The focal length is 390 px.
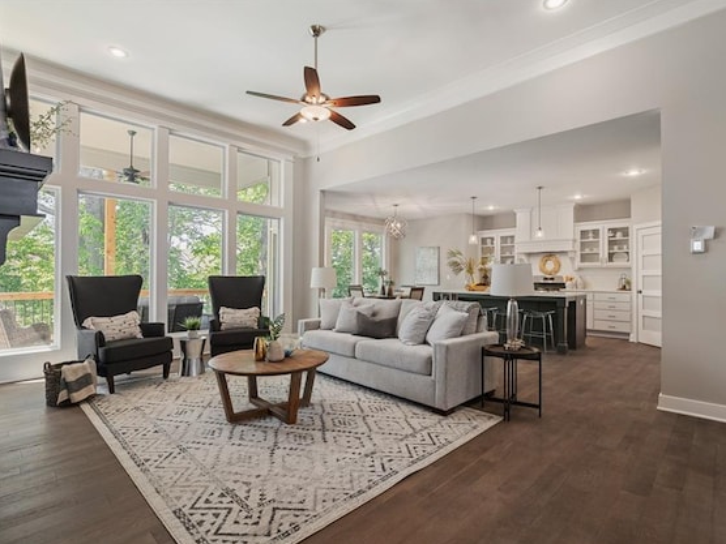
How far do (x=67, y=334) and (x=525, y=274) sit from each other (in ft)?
17.3

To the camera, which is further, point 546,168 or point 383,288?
point 383,288

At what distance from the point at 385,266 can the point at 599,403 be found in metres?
7.86

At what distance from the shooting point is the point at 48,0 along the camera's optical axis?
3.60 meters

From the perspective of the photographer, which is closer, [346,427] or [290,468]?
[290,468]

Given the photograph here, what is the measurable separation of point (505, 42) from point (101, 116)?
5010 millimetres

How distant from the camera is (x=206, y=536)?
1.82 m

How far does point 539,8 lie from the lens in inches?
134

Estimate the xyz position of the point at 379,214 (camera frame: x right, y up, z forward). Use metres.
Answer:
(0.43, 1.47, 10.06)

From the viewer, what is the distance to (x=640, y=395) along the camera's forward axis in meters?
3.84

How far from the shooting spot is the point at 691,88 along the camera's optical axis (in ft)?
10.8

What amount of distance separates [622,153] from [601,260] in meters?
3.91

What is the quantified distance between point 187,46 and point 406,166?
2.96 metres

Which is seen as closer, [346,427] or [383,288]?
[346,427]

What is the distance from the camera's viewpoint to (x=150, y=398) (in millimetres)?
3857

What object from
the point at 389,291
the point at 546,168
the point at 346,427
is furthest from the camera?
the point at 389,291

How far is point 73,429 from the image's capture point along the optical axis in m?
3.12

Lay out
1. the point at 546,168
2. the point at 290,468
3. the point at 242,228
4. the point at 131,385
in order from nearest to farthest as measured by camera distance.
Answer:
the point at 290,468 < the point at 131,385 < the point at 546,168 < the point at 242,228

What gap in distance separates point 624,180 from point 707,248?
360 cm

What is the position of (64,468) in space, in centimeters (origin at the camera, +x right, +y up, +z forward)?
(-185, -122, 250)

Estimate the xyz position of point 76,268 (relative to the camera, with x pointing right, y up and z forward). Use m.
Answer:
(-3.53, 0.05, 4.98)

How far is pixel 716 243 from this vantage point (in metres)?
3.18

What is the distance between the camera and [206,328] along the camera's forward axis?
6069 millimetres
